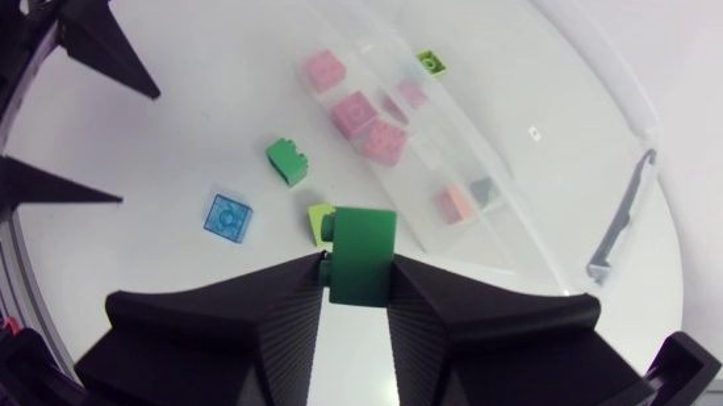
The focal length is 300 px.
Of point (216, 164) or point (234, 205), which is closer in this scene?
point (234, 205)

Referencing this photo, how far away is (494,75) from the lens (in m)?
0.328

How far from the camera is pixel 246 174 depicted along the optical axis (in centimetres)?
25.7

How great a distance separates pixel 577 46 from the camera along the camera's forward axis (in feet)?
1.278

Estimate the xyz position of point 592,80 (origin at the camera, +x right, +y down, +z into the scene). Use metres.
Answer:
(0.411, -0.206, 0.379)

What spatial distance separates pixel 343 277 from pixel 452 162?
2.24 inches

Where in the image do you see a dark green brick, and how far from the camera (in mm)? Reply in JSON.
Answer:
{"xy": [362, 255], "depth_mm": 95}

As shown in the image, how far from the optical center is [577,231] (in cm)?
30.5

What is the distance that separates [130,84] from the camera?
0.131m

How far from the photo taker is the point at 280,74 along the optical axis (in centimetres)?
28.2

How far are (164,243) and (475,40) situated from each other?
43.5cm

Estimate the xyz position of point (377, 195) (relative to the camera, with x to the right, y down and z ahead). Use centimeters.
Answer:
(1.5, -0.7, 27.2)

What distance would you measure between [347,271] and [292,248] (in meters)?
0.167

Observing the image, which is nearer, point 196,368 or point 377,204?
point 196,368

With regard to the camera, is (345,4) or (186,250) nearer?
(345,4)

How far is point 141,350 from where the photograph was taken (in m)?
0.035

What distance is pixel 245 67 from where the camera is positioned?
278 millimetres

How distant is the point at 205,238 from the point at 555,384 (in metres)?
0.267
